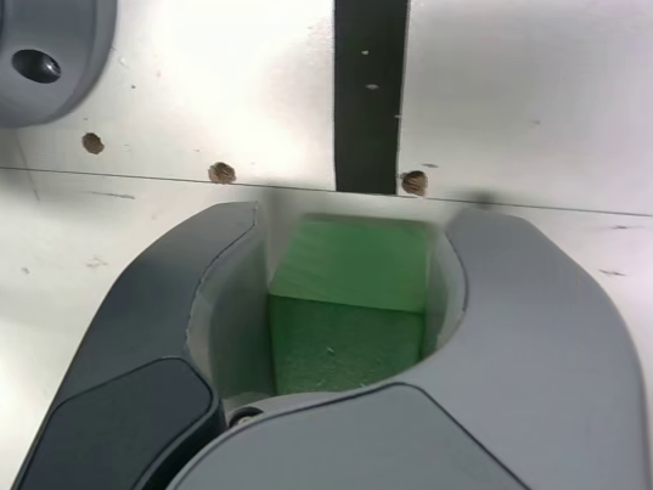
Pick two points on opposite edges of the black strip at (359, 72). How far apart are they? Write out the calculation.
Real size ≈ 2.0 cm
Opposite edges: (333, 71), (403, 76)
Size in pixels = √((403 - 333)² + (76 - 71)²) = 70 px
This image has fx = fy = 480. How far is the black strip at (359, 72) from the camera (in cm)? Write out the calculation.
Distance = focal length · real size / size in pixels = 480 · 2.0 / 70 = 13.7 cm
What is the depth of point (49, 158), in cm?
18.5
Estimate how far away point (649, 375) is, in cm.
16.2
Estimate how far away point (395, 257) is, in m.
0.132
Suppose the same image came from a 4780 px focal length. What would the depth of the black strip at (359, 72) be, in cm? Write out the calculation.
Distance = focal length · real size / size in pixels = 4780 · 2.0 / 70 = 136.6 cm
